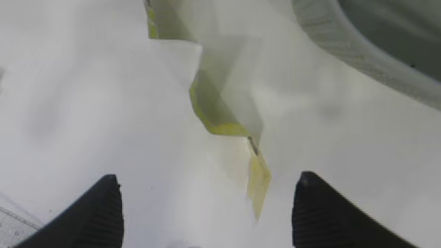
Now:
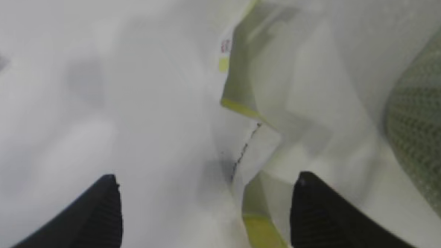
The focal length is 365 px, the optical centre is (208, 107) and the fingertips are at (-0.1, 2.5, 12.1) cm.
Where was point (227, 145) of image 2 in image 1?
[183, 75]
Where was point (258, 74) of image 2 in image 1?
[187, 15]
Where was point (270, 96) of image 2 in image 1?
[205, 29]
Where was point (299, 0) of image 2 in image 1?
out of view
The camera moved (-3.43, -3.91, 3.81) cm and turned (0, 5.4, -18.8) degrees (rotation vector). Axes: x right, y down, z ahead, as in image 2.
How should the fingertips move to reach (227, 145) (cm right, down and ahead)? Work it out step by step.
Same point in image 1: (183, 75)
Lens distortion: small
Corrected for the turn = (183, 75) rotated by (0, -5.4, 18.8) degrees = (161, 63)
Parallax in y = 63 − 145 = -82 px
Pixels from centre = 63 − 107 = -44 px
Depth = (focal length × move down − pixels from centre × move ahead) ÷ parallax = (365 × (-3.91) − (-44) × 3.81) ÷ (-82) = (-1427.15 − (-167.64)) ÷ (-82) = -1259.51 ÷ (-82) = 15.4 cm
Right of the camera = (x − centre x) × depth ÷ focal length = (227 − 208) × 15.4 ÷ 365 = 0.8 cm
Down from the camera = (y − centre y) × depth ÷ focal length = (145 − 107) × 15.4 ÷ 365 = 1.6 cm
Offset = (right, down, depth) − fingertips = (0.8, 1.6, 15.4) − (-0.1, 2.5, 12.1) = (0.9, -0.9, 3.3) cm
Between the fingers? no
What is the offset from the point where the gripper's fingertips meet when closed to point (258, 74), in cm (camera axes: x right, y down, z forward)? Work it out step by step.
Same point in image 1: (187, 15)
Lens distortion: small
Corrected for the turn = (187, 15) rotated by (0, -5.4, 18.8) degrees = (184, 7)
Parallax in x = 184 − 258 = -74 px
Pixels from centre = 184 − 208 = -24 px
Depth = (focal length × move right − pixels from centre × move ahead) ÷ parallax = (365 × (-3.43) − (-24) × 3.81) ÷ (-74) = (-1251.95 − (-91.44)) ÷ (-74) = -1160.51 ÷ (-74) = 15.7 cm
Right of the camera = (x − centre x) × depth ÷ focal length = (258 − 208) × 15.7 ÷ 365 = 2.2 cm
Down from the camera = (y − centre y) × depth ÷ focal length = (74 − 107) × 15.7 ÷ 365 = -1.4 cm
Offset = (right, down, depth) − fingertips = (2.2, -1.4, 15.7) − (-0.1, 2.5, 12.1) = (2.3, -3.9, 3.6) cm
Between the fingers? no
